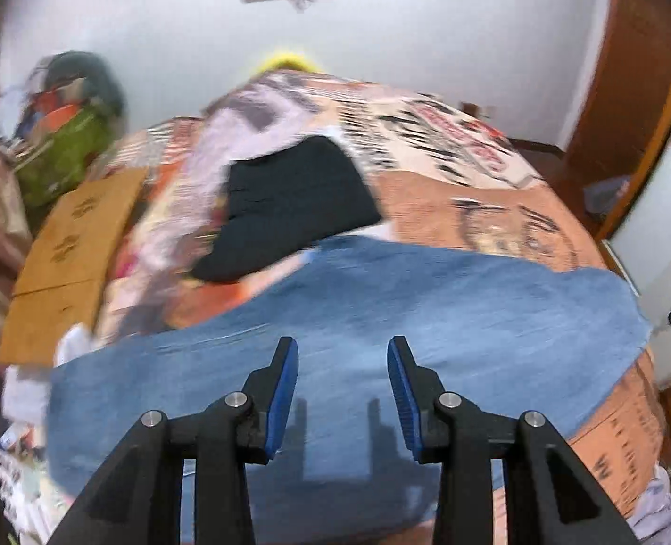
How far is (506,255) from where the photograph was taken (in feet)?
1.069

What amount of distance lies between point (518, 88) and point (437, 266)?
6.337ft

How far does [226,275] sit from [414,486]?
29.0 centimetres

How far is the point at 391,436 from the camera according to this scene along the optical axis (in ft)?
0.521

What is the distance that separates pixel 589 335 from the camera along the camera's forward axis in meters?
0.221

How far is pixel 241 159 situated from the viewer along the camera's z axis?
0.483 metres

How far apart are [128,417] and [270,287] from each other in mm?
190

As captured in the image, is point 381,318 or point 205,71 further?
point 205,71

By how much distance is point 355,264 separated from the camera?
0.807 feet

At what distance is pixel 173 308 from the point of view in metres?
0.299

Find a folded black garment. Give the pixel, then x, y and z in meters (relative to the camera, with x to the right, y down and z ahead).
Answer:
(290, 204), at (-0.060, -0.090, 0.375)

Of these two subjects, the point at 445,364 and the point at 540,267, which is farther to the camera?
the point at 540,267

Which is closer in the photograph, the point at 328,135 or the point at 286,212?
the point at 286,212

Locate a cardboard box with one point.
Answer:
(69, 256)

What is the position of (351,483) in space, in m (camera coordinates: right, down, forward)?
(0.009, 0.127, 0.141)

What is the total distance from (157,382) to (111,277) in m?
0.337

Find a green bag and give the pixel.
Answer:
[69,157]

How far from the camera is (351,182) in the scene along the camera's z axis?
36.1 cm

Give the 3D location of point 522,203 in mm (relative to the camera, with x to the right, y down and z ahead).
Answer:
(316, -118, 407)

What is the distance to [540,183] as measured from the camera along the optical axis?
435 millimetres
